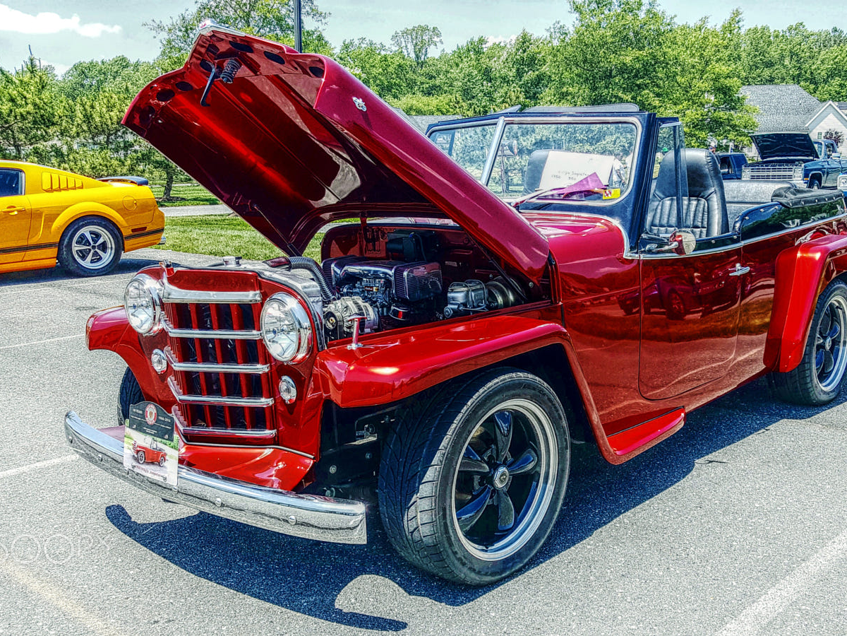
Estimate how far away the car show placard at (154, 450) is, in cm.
283.8
